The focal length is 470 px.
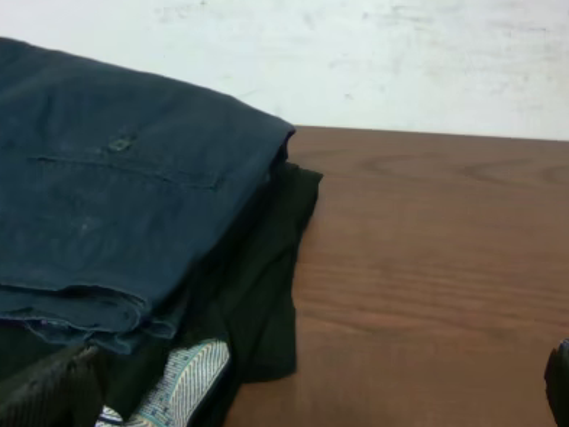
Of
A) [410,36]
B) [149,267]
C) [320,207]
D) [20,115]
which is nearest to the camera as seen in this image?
[149,267]

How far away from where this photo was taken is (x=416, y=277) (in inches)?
14.27

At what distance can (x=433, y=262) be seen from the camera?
377 mm

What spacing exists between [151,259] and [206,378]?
2.61 inches

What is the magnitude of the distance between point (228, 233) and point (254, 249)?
1.92 inches

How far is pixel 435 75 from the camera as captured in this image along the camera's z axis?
0.544 meters

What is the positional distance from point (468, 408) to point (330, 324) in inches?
3.98

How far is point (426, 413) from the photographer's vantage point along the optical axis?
266mm

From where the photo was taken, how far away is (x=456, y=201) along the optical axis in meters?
0.452

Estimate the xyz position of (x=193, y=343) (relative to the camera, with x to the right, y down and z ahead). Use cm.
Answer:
(-4.8, 6.9, 25.6)

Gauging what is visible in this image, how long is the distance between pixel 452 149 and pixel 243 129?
322mm

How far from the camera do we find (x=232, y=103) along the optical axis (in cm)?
34.2

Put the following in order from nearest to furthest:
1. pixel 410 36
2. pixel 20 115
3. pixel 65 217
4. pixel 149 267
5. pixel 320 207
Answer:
1. pixel 149 267
2. pixel 65 217
3. pixel 20 115
4. pixel 320 207
5. pixel 410 36

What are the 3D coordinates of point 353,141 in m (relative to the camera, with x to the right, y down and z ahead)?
(0.085, -0.088, 0.563)

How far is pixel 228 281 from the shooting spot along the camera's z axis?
293 mm

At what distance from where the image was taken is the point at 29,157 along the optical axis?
293 millimetres

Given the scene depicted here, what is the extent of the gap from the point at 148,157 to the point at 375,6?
1.132 feet

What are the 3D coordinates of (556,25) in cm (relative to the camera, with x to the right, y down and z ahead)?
(30.8, -21.3, 49.7)

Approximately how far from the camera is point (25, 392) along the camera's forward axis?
75 mm

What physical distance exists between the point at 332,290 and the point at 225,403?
11.8 cm

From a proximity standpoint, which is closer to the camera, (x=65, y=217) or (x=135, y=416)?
(x=135, y=416)

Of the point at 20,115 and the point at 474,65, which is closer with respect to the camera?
the point at 20,115

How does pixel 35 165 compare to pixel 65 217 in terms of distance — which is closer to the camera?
pixel 65 217
